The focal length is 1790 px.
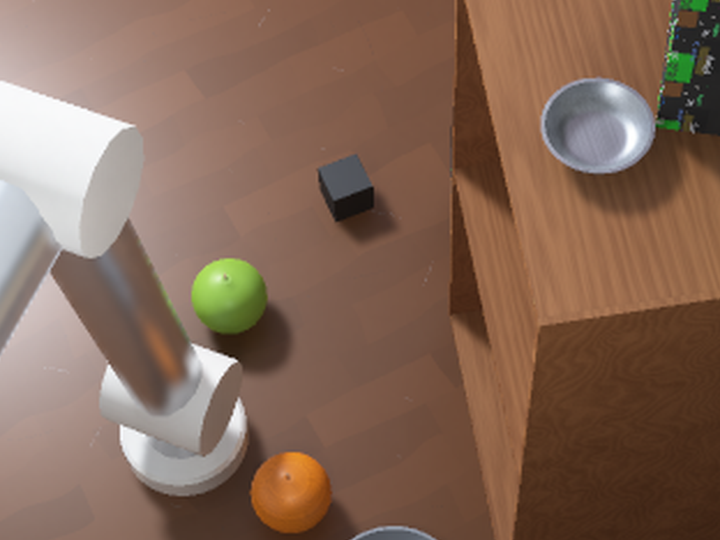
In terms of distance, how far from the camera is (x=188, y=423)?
5.270 feet

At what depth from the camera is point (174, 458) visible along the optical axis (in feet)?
5.60

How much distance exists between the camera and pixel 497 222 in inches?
60.44

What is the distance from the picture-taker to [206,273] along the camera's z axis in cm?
177.1

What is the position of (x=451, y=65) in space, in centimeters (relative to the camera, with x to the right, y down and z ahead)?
(9.9, -22.2, 195.9)

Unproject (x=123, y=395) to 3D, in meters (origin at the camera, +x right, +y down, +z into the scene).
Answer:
(-0.215, 0.114, 1.619)

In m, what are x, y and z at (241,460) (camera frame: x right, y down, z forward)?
(-0.116, 0.185, 1.734)

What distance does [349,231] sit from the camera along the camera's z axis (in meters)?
1.86

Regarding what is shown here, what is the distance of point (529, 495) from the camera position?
1443mm

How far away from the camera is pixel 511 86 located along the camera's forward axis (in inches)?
49.95

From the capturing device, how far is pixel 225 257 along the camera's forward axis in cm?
185.3

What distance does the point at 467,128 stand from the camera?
1.51m
